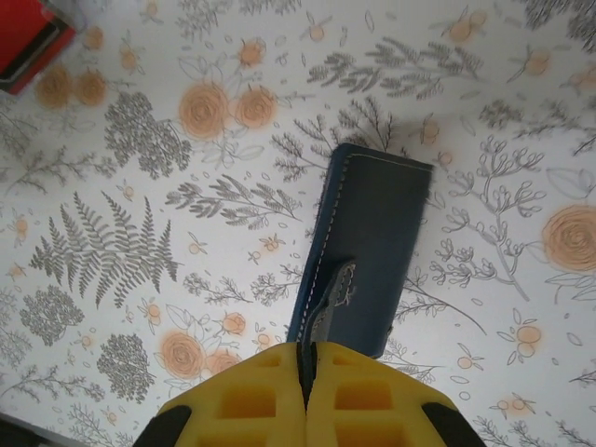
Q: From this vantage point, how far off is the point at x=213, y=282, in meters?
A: About 0.281 meters from the camera.
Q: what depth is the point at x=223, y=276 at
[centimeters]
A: Estimated at 27.8 centimeters.
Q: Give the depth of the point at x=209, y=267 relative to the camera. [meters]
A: Somewhere near 0.281 meters.
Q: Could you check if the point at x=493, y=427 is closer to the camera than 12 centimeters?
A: nope
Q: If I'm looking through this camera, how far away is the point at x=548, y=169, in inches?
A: I'd estimate 8.4 inches.
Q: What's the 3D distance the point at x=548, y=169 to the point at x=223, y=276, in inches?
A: The distance is about 9.0 inches.
